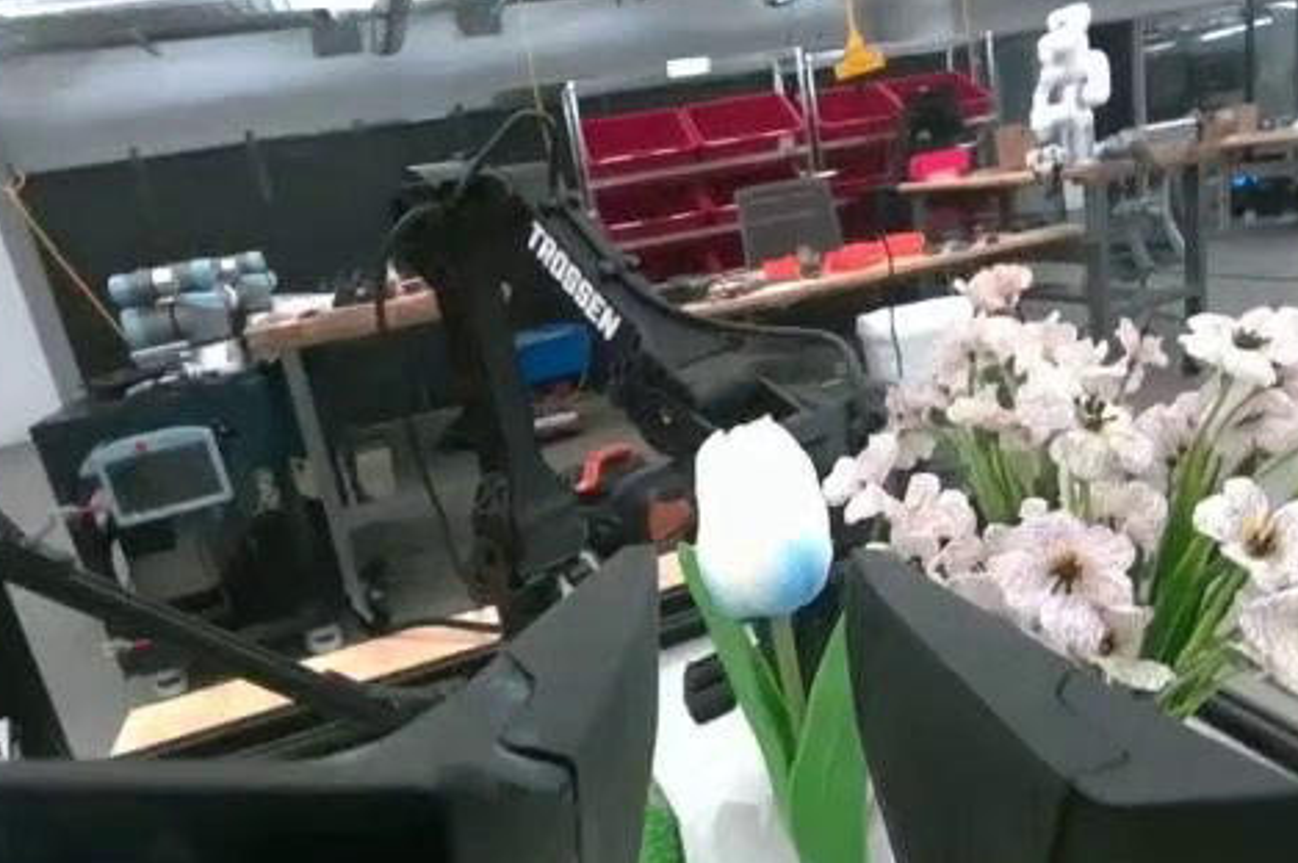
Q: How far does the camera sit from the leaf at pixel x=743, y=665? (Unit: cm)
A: approximately 22.8 centimetres
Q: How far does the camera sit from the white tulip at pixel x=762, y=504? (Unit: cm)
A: approximately 21.0 centimetres
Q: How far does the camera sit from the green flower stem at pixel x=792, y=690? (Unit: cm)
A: approximately 22.0 centimetres
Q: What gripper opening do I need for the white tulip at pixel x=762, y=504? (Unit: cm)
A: approximately 3.1 centimetres
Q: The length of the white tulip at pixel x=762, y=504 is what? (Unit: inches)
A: approximately 1.8 inches
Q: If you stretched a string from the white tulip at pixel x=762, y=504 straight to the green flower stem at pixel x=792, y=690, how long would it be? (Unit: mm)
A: approximately 48 millimetres
